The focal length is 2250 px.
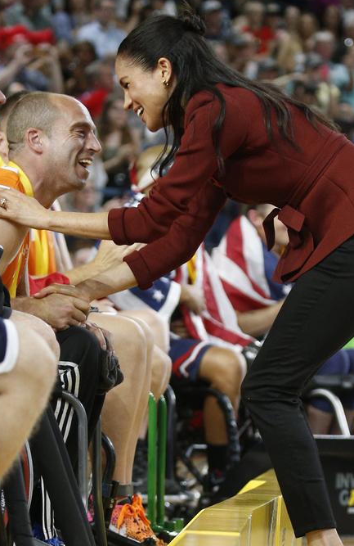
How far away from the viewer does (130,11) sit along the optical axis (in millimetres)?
21158

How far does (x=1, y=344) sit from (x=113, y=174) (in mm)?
12274

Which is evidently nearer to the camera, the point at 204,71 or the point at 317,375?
the point at 204,71

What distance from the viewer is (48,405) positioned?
14.8 feet

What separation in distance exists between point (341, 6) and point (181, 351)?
698 inches

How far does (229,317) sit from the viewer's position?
1171 cm

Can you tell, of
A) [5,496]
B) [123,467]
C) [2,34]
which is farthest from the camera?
[2,34]

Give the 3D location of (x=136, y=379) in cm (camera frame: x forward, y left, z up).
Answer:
(708, 13, -34)

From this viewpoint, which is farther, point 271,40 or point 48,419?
point 271,40

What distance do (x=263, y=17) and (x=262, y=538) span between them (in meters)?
19.3

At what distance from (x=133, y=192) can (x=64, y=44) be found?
9.42 metres

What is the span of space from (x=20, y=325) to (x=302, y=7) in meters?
23.8

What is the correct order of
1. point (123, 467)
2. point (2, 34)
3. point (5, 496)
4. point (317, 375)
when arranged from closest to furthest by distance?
point (5, 496) → point (123, 467) → point (317, 375) → point (2, 34)

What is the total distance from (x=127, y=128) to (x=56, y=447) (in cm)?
1211

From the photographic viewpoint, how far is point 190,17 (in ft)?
19.2

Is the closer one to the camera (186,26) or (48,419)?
(48,419)

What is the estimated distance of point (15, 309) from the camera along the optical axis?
586 cm

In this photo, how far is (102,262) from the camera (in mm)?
7429

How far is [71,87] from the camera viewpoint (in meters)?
17.7

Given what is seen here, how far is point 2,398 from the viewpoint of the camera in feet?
11.7

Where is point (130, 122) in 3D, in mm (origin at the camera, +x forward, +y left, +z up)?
(17799, 369, 1189)

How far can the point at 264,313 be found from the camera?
1168 cm

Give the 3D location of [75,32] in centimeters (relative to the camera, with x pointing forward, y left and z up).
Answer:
(1988, 89, 212)
